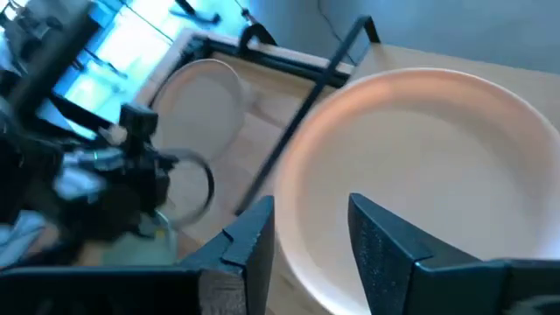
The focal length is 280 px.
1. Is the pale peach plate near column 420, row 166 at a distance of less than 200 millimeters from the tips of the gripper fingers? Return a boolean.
True
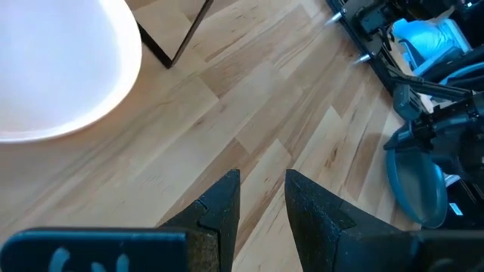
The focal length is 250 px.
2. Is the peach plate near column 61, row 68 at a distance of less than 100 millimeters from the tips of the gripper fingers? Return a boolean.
False
